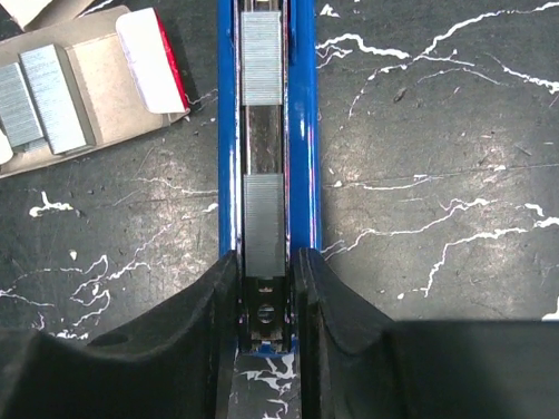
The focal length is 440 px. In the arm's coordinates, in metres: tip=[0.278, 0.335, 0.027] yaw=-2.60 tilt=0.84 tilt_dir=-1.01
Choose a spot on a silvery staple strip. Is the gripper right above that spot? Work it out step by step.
Silvery staple strip: pixel (45, 64)
Where the gripper would land: (268, 256)
Error right in the picture ≈ -0.077 m
Error up in the picture ≈ 0.065 m
Picture right, in the arm's axes = (cos(yaw), sin(yaw)) = (cos(-2.60), sin(-2.60)) = (-0.857, -0.516)
Picture up, in the arm's axes = (-sin(yaw), cos(yaw)) = (0.516, -0.857)
Move = error right × picture right + error up × picture up = -0.077 × (-0.857, -0.516) + 0.065 × (0.516, -0.857) = (0.100, -0.016) m
Goal = tip + move = (0.278, 0.335) + (0.100, -0.016) = (0.378, 0.319) m
Distance to move = √(0.100² + (-0.016)²) = 0.101 m
Lined up (within 0.02 m)? 0.101 ≥ 0.02, so no
